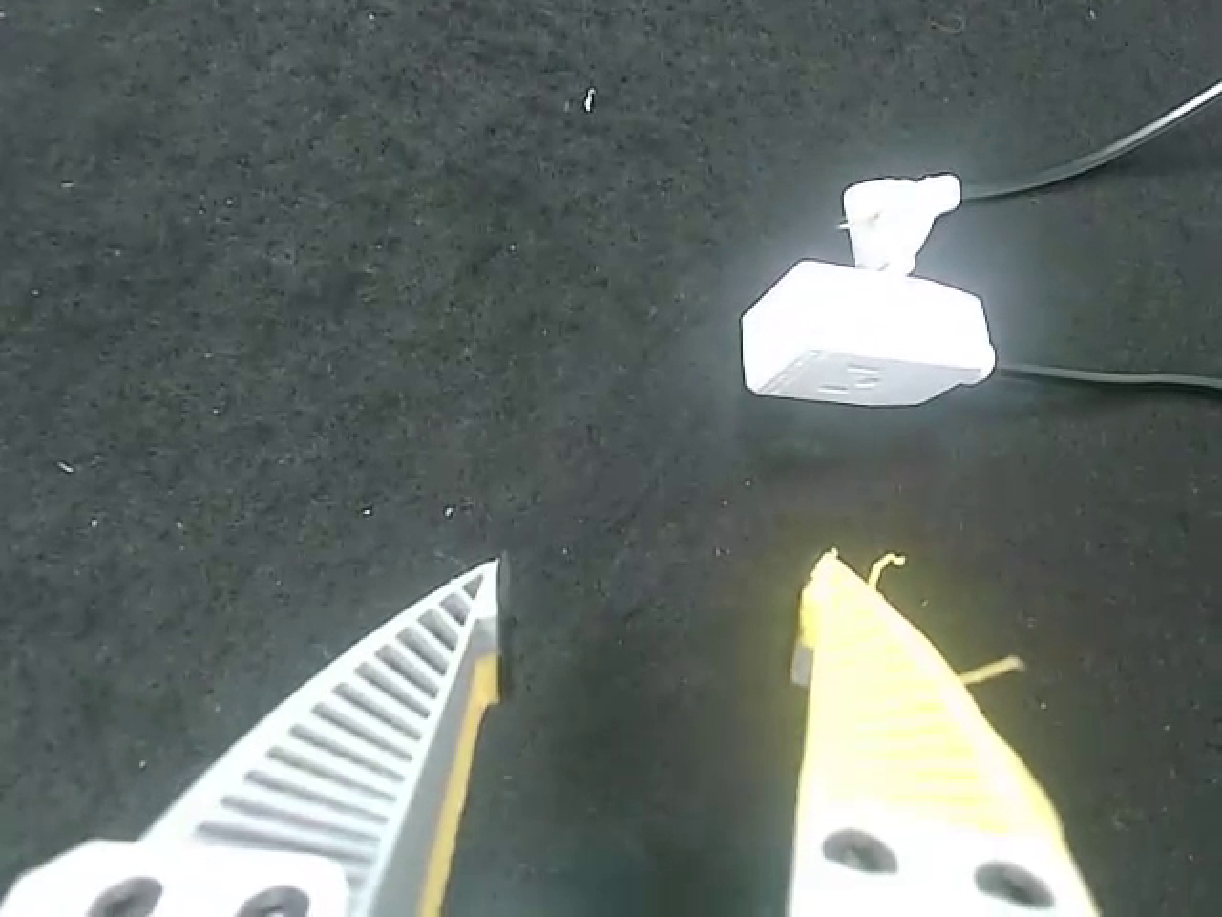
The longest measurement of the white outlet socket block @ x=842, y=335 is around 6 cm.
From the viewpoint of this photo, the white outlet socket block @ x=842, y=335 is 18 cm away.
